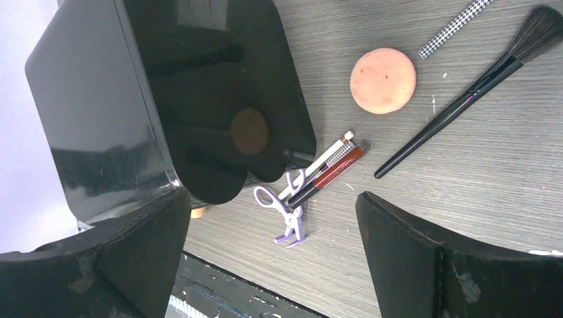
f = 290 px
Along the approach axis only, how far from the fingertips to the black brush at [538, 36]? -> Something like 0.113 metres.
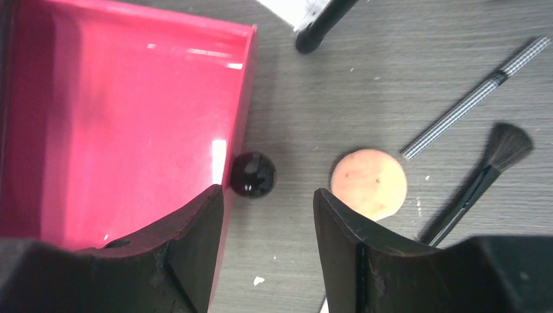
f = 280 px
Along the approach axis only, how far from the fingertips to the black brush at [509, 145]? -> Something like 0.060 metres.
